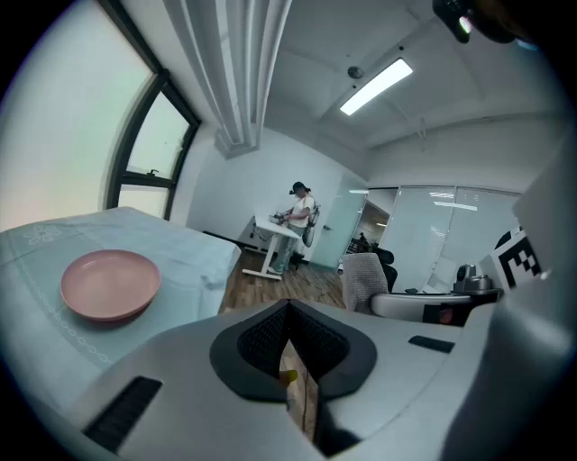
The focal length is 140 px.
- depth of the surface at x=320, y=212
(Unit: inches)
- About 111.8 inches.
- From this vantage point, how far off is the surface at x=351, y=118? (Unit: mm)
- About 2082 millimeters.
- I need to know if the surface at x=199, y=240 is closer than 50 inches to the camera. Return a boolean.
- True
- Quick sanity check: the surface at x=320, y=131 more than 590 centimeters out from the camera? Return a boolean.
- False
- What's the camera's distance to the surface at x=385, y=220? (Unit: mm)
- About 2613 millimeters.
